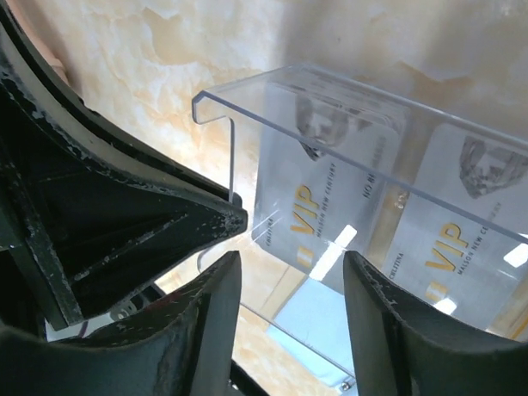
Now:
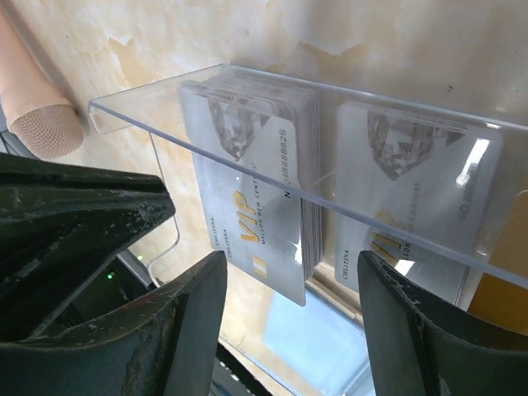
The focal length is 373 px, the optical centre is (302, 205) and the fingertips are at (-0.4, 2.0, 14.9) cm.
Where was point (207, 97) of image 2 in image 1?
[300, 95]
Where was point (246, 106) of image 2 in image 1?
[355, 114]
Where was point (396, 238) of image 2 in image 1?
[460, 247]
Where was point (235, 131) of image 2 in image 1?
[322, 129]
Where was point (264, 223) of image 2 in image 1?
[326, 217]
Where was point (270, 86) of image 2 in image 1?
[365, 97]
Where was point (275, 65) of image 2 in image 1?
[364, 76]
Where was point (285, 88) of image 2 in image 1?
[381, 101]
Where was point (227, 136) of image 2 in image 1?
[310, 133]
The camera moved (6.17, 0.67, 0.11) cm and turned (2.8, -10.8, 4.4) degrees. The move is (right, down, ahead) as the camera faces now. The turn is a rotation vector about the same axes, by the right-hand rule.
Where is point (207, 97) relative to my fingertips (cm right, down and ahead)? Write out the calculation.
Same point in image 1: (300, 95)
Lens distortion: small
Corrected for the turn = (300, 95) rotated by (-2.8, 10.8, -4.4) degrees = (363, 111)
Parallax in x = 363 - 207 = 156 px
Pixels from centre = 363 - 302 = 61 px
Depth = (focal length × move right - pixels from centre × move ahead) / parallax = (373 × 6.17 - 61 × 0.11) / 156 = (2301.41 - 6.71) / 156 = 2294.7 / 156 = 14.7 cm
Right of the camera = (x - centre x) × depth / focal length = (207 - 302) × 14.7 / 373 = -3.7 cm
Down from the camera = (y - centre y) × depth / focal length = (97 - 205) × 14.7 / 373 = -4.3 cm
From the fingertips = (right, down, depth) - fingertips = (-3.7, -4.3, 14.7) - (-0.4, 2.0, 14.9) = (-3.3, -6.3, -0.2) cm
Between the fingers? no
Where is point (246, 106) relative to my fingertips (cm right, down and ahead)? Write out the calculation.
Same point in image 1: (355, 114)
Lens distortion: small
Corrected for the turn = (355, 114) rotated by (-2.8, 10.8, -4.4) degrees = (422, 123)
Parallax in x = 422 - 246 = 176 px
Pixels from centre = 422 - 302 = 120 px
Depth = (focal length × move right - pixels from centre × move ahead) / parallax = (373 × 6.17 - 120 × 0.11) / 176 = (2301.41 - 13.2) / 176 = 2288.21 / 176 = 13.0 cm
Right of the camera = (x - centre x) × depth / focal length = (246 - 302) × 13.0 / 373 = -2.0 cm
Down from the camera = (y - centre y) × depth / focal length = (106 - 205) × 13.0 / 373 = -3.5 cm
From the fingertips = (right, down, depth) - fingertips = (-2.0, -3.5, 13.0) - (-0.4, 2.0, 14.9) = (-1.6, -5.5, -1.9) cm
Between the fingers? no
